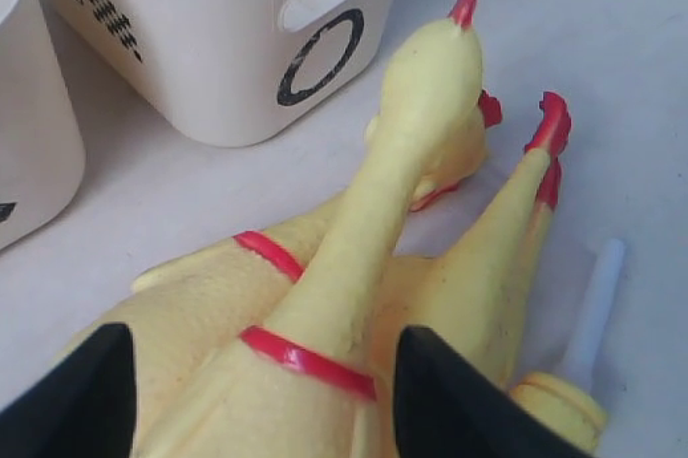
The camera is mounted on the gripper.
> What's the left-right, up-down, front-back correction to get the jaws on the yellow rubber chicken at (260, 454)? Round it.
It needs 0 cm left, 7 cm down and 6 cm forward.
